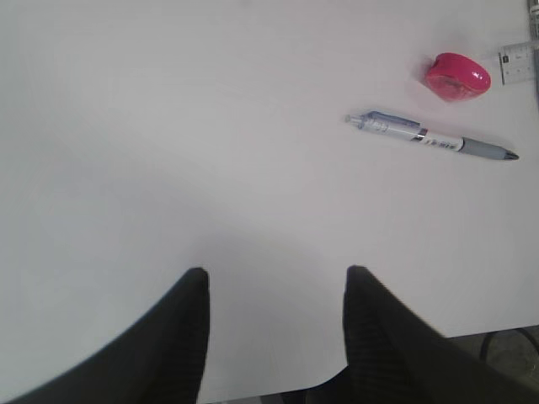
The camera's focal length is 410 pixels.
Is the pink sharpener closest to the right or left edge of the photo?

Right

Is it true that the pink sharpener is anywhere but the left half of the image?

Yes

